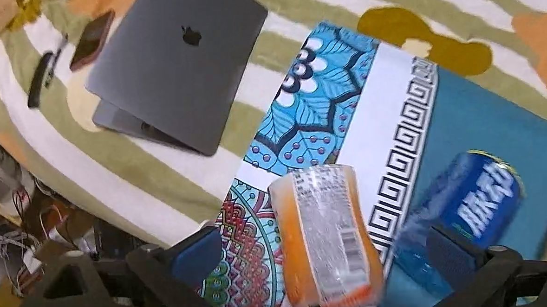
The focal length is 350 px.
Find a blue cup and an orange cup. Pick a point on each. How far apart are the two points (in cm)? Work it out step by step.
Blue cup: at (467, 214), depth ≈ 19.5 cm
Orange cup: at (328, 233), depth ≈ 18.5 cm
Offset across the image ≈ 8.5 cm
Depth offset = 19.5 - 18.5 = 1.0 cm
Distance = √(offset across the image² + depth offset²) = √(8.5² + 1.0²) = 8.6 cm
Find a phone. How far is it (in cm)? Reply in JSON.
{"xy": [92, 41], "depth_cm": 49.1}
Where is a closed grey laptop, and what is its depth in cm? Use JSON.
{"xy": [179, 52], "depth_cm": 44.3}
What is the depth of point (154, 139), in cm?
45.8
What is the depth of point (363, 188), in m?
0.258
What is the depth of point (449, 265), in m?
0.121
